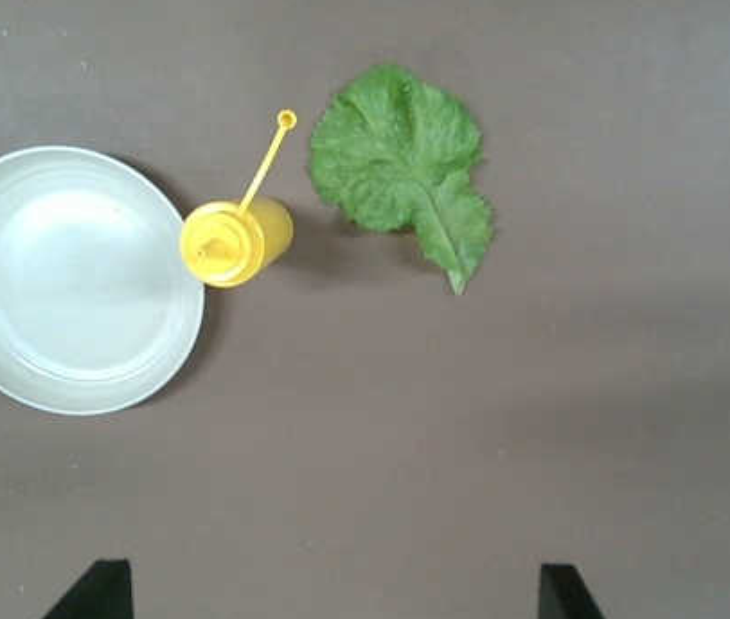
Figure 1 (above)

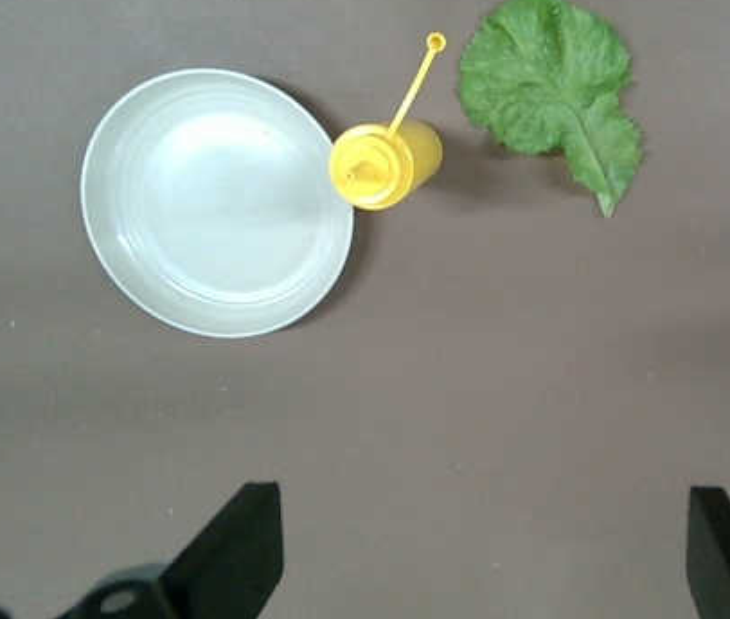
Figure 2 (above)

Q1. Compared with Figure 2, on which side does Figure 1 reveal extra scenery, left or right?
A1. right

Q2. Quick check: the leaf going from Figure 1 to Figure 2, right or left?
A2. right

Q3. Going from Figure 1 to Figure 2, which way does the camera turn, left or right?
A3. left

